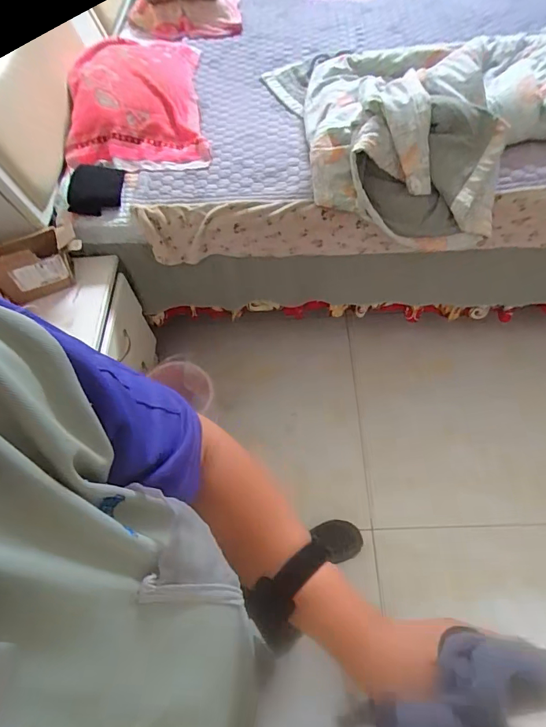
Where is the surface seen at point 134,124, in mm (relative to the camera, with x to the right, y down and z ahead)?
(-399, -690, 1245)

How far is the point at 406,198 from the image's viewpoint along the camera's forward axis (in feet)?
3.439

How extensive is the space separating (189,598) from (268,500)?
0.465 ft

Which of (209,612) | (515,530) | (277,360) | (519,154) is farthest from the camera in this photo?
(277,360)

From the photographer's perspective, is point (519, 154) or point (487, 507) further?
point (487, 507)

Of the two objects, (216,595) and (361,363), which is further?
(361,363)

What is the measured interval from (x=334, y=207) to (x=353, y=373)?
62.8 cm

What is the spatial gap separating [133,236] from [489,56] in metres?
1.048

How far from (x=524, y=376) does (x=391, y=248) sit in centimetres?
69.4

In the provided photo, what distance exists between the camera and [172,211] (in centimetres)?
113.1

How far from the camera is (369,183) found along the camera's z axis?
103.2 centimetres

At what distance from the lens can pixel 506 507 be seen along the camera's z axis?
126.7 centimetres

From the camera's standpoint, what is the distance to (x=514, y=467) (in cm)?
132.8

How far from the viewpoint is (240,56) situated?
145.0 centimetres

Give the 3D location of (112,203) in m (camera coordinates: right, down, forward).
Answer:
(-0.445, -0.444, 1.198)

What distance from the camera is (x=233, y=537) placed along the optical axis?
356mm

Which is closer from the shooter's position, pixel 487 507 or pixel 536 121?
pixel 536 121

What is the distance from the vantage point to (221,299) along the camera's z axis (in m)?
1.465

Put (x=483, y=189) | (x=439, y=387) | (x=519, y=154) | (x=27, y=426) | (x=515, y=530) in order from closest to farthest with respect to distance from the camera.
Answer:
(x=27, y=426) → (x=483, y=189) → (x=519, y=154) → (x=515, y=530) → (x=439, y=387)

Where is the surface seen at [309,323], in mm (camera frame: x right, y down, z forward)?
(136, -147, 1598)

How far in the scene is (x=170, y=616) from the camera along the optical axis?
22.4 cm

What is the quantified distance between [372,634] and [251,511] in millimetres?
128

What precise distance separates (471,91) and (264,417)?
113.3 centimetres
